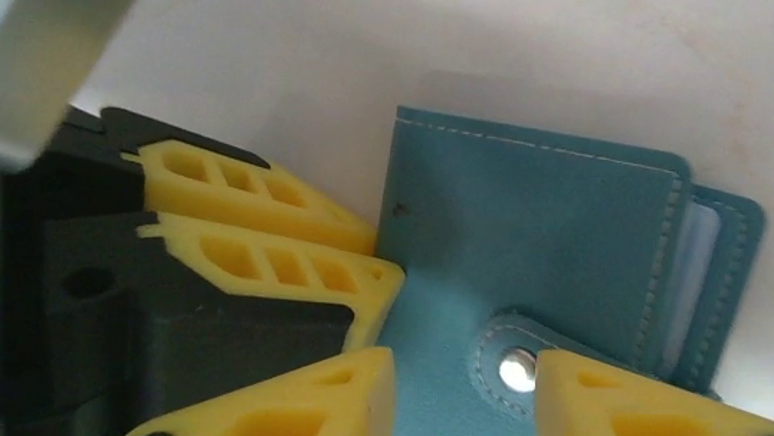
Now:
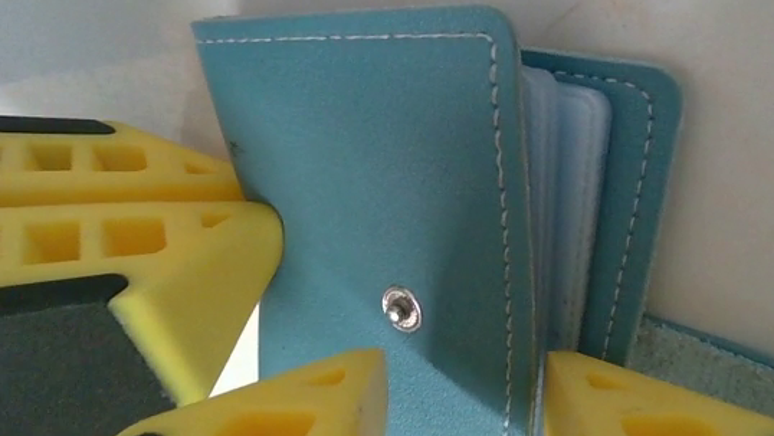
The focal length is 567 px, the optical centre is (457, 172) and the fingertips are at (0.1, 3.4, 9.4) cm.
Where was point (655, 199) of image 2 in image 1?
[737, 290]
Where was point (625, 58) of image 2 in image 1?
[736, 192]
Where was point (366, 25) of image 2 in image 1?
[573, 144]
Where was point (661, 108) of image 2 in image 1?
[752, 228]
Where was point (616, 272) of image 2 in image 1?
[701, 342]
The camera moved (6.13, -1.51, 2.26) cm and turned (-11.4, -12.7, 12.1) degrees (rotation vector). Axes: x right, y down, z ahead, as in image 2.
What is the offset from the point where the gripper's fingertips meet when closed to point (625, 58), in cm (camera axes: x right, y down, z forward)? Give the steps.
Same point in image 1: (736, 192)
Lens distortion: small
Corrected for the turn = (736, 192) rotated by (11.4, 12.7, -12.1) degrees = (909, -12)
Disparity in x = 909 - 625 = 284 px
Pixels from centre = 909 - 457 = 452 px
Depth = (focal length × move right - pixels from centre × move ahead) / disparity = (567 × 6.13 - 452 × 2.26) / 284 = (3475.71 - 1021.52) / 284 = 2454.19 / 284 = 8.6 cm
Right of the camera = (x - centre x) × depth / focal length = (625 - 457) × 8.6 / 567 = 2.5 cm
Down from the camera = (y - centre y) × depth / focal length = (58 - 172) × 8.6 / 567 = -1.7 cm
Offset = (right, down, depth) - fingertips = (2.5, -1.7, 8.6) - (0.1, 3.4, 9.4) = (2.4, -5.1, -0.8) cm
Between the fingers? no
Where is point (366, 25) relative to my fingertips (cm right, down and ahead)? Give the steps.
Same point in image 1: (573, 144)
Lens distortion: small
Corrected for the turn = (573, 144) rotated by (11.4, 12.7, -12.1) degrees = (697, -19)
Disparity in x = 697 - 366 = 331 px
Pixels from centre = 697 - 457 = 240 px
Depth = (focal length × move right - pixels from centre × move ahead) / disparity = (567 × 6.13 - 240 × 2.26) / 331 = (3475.71 - 542.4) / 331 = 2933.31 / 331 = 8.9 cm
Right of the camera = (x - centre x) × depth / focal length = (366 - 457) × 8.9 / 567 = -1.4 cm
Down from the camera = (y - centre y) × depth / focal length = (25 - 172) × 8.9 / 567 = -2.3 cm
Offset = (right, down, depth) - fingertips = (-1.4, -2.3, 8.9) - (0.1, 3.4, 9.4) = (-1.5, -5.7, -0.5) cm
Between the fingers? no
